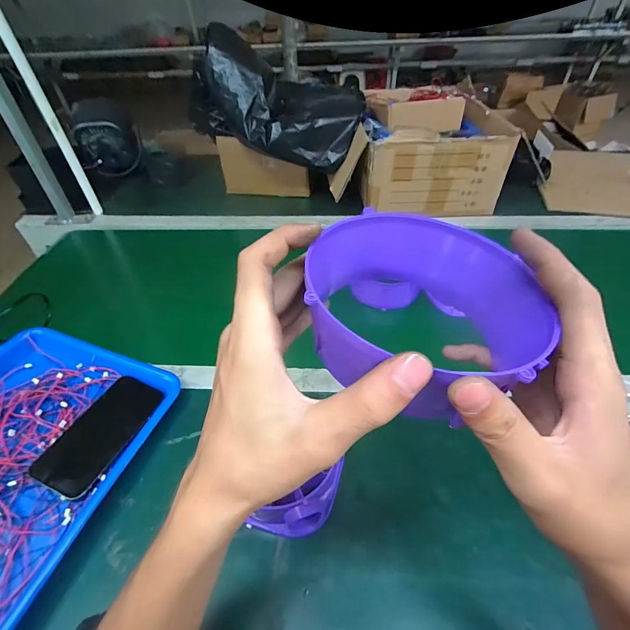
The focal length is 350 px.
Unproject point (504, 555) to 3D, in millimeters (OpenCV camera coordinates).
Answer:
(178, 226, 328)

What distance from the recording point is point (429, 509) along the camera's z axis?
1.165ft

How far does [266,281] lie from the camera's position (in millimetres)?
172

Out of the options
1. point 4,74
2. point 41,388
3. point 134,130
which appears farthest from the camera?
point 134,130

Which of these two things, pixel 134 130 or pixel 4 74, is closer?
pixel 4 74

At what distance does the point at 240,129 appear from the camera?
0.70m

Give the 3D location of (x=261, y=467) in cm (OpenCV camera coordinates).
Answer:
(-2.4, 6.8, 15.6)

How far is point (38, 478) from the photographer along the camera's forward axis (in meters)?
0.38

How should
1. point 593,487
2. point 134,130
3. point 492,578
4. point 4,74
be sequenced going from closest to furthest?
point 593,487 < point 492,578 < point 4,74 < point 134,130

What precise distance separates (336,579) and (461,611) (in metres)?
0.11

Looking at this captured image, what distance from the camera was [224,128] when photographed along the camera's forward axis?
785 millimetres

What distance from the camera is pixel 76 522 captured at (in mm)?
343

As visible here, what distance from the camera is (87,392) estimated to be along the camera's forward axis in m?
0.46

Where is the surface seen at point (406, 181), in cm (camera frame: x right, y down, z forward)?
(19.3, -28.1, 73.4)

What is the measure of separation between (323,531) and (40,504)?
29.9 centimetres

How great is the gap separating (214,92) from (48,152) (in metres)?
0.38

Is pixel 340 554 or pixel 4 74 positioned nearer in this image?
pixel 340 554

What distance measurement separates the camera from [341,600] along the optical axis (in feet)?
1.05

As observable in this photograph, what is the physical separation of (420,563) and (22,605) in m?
0.35

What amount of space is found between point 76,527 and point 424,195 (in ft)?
2.53

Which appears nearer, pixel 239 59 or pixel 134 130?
pixel 239 59

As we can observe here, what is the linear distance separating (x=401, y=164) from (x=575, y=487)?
0.68 metres

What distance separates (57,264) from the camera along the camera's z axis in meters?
0.77
